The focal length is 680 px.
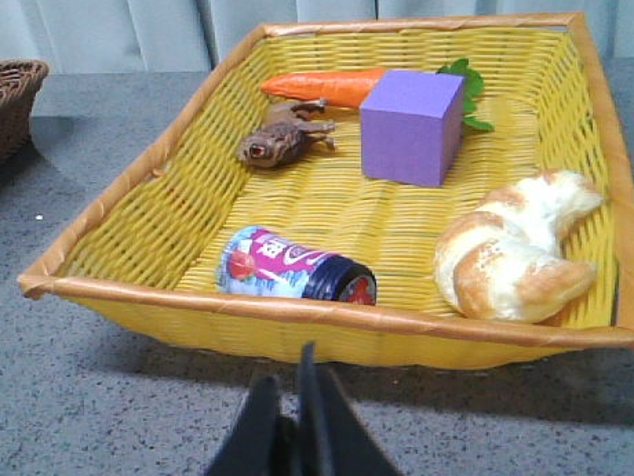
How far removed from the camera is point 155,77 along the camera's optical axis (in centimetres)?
79.2

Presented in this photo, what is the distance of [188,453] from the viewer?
0.319 meters

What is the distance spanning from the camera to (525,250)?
1.095 ft

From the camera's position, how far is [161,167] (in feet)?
1.522

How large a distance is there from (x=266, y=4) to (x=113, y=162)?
271 mm

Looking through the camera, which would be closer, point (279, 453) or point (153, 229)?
point (279, 453)

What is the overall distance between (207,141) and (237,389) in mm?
226

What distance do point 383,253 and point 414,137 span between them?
3.64 inches

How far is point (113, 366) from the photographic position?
14.71 inches

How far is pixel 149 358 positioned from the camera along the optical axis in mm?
377

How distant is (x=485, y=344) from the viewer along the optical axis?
0.964 feet

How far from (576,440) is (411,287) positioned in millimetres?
126

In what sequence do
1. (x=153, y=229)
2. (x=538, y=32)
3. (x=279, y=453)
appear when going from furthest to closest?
(x=538, y=32) → (x=153, y=229) → (x=279, y=453)

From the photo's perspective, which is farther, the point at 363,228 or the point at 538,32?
the point at 538,32

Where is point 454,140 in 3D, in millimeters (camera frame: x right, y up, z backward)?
(101, 72, -509)

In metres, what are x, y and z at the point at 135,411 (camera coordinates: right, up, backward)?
(-0.093, -0.089, -0.343)

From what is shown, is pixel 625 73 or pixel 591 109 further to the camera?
pixel 625 73

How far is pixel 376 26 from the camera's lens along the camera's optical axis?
1.960ft

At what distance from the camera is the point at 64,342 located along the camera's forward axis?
1.294 feet

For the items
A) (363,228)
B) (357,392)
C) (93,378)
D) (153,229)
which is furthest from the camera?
(363,228)

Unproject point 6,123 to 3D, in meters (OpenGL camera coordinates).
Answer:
(-0.272, 0.100, -0.584)

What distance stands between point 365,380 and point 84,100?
53.9 cm

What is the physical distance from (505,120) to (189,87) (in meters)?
0.357
